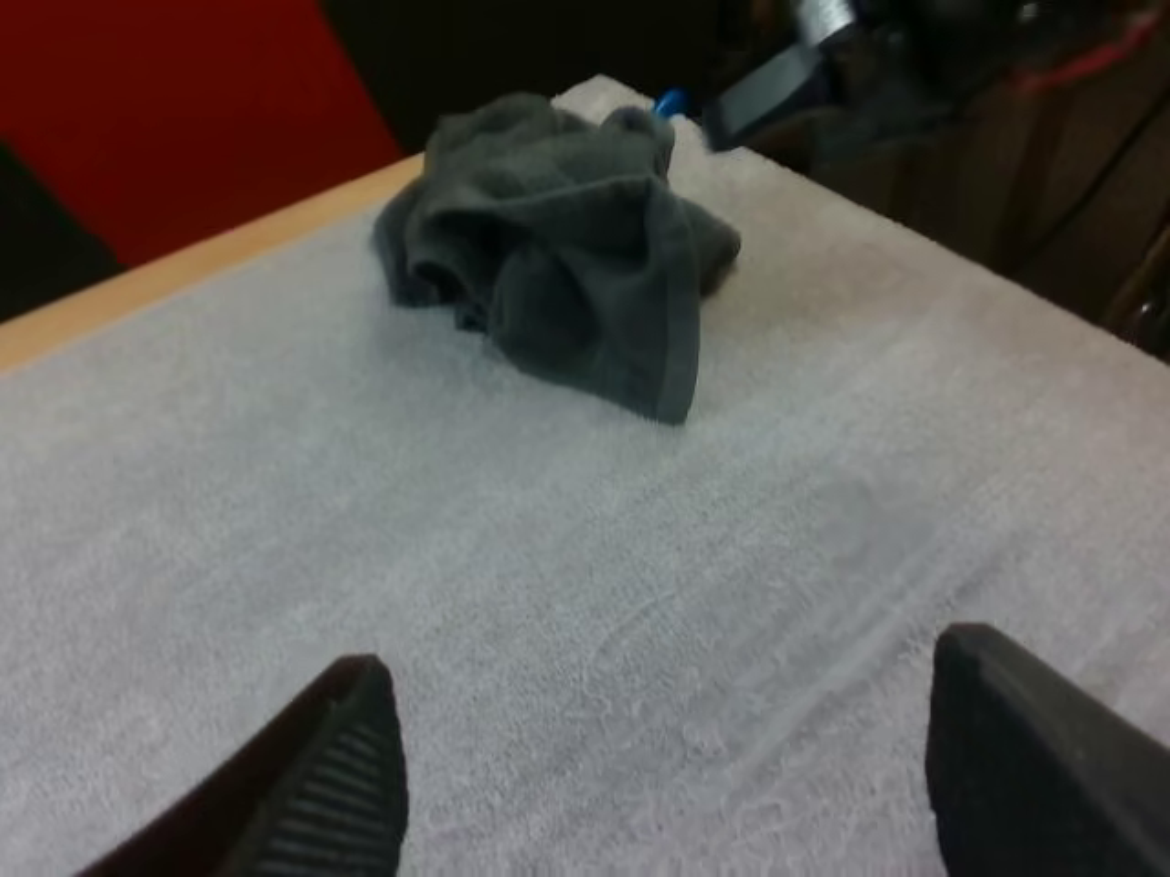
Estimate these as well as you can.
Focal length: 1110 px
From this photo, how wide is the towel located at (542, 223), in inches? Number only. 6
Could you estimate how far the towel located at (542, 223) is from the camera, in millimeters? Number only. 553
